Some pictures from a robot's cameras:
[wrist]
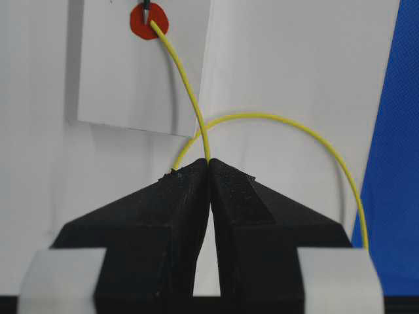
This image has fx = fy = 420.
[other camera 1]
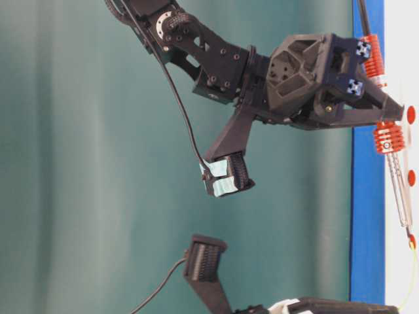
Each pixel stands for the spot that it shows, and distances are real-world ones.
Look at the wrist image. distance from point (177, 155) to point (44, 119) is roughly 6.7 cm
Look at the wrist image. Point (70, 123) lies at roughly 20.3 cm from the camera.
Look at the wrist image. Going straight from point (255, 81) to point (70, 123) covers 9.3 cm.
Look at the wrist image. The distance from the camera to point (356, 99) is 21.1 cm.
